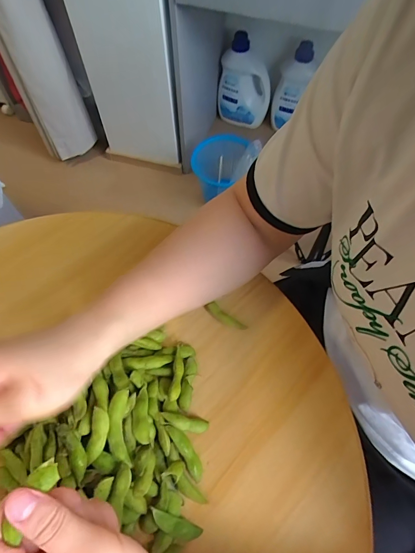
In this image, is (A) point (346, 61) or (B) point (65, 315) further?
(B) point (65, 315)

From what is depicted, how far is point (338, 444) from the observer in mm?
337

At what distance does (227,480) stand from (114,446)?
0.355 ft

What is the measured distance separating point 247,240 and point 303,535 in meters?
0.270

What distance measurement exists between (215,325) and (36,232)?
26.0cm

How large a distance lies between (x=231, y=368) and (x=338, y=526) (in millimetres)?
163

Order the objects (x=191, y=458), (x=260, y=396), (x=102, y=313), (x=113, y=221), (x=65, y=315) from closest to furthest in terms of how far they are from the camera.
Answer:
(x=102, y=313)
(x=191, y=458)
(x=260, y=396)
(x=65, y=315)
(x=113, y=221)

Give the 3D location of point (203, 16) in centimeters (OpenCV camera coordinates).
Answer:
(-1.3, -81.9, 111.5)

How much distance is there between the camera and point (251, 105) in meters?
1.441

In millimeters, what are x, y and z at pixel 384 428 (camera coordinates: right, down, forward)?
(204, 175, 407)

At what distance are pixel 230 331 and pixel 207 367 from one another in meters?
0.047

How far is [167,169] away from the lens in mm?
1468

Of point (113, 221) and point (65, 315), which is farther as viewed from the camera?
point (113, 221)

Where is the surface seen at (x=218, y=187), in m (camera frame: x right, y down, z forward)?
(0.037, -0.309, 1.226)

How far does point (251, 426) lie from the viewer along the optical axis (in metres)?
0.347

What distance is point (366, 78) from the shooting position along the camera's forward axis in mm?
218

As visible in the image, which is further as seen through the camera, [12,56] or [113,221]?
[12,56]

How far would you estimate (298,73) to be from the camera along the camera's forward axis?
1297 millimetres

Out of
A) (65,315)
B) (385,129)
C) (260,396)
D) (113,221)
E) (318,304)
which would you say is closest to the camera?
(385,129)

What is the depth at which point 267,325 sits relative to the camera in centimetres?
39.5

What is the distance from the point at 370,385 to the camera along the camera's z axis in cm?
40.0

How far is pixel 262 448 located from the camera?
33.8cm

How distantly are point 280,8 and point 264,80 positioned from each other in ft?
1.614
